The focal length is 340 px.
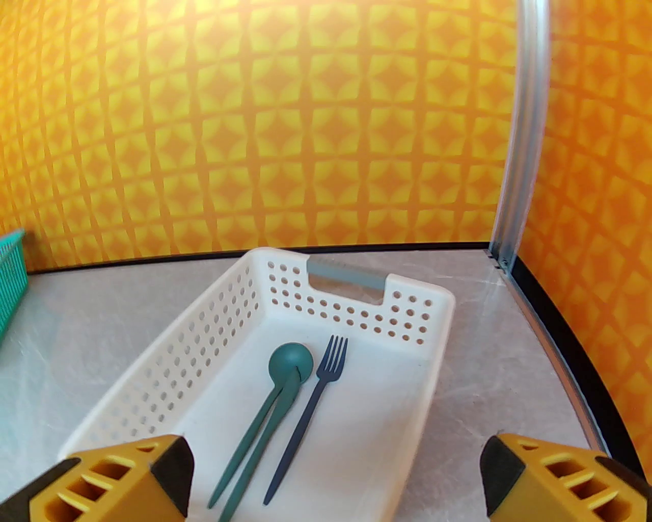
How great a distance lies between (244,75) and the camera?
0.372 metres

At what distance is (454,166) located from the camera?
0.454 m

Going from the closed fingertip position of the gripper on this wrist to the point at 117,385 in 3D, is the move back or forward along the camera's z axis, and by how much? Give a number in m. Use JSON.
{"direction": "forward", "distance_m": 0.114}

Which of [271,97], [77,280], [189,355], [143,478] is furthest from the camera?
[77,280]

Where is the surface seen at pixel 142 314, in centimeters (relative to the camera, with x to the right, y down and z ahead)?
(-24.4, 4.5, 39.2)

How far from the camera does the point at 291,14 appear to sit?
325 millimetres

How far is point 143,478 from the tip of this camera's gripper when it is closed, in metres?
0.055

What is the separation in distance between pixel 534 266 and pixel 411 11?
1.320 ft

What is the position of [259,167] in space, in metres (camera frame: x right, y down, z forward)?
(-0.098, -0.154, 0.449)

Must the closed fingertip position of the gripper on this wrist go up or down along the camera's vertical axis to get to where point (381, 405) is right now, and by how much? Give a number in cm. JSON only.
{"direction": "down", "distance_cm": 6.2}

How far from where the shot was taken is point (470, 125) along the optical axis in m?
0.416

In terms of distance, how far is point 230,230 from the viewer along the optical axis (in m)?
0.501

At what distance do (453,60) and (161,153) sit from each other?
42.6 centimetres

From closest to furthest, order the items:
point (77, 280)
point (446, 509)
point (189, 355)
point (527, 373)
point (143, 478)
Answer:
point (143, 478)
point (446, 509)
point (189, 355)
point (527, 373)
point (77, 280)

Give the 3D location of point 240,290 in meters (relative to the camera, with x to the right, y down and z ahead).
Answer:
(-0.087, 0.010, 0.325)

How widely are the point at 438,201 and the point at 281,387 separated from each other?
1.158 ft

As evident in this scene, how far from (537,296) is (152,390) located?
49.4 cm

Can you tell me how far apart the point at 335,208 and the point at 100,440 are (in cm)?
41.6

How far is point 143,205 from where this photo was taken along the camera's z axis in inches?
18.38

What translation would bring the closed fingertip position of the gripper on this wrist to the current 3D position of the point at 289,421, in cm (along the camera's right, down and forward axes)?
(-3.7, 7.3, 18.6)

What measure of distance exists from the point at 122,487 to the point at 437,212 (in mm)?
511

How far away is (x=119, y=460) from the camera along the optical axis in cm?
6.9

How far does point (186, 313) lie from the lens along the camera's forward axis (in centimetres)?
26.5

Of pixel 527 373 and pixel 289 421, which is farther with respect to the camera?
pixel 527 373

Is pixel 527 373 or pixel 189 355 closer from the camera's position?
pixel 189 355

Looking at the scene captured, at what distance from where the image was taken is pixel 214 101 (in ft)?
1.275

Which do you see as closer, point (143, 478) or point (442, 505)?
point (143, 478)
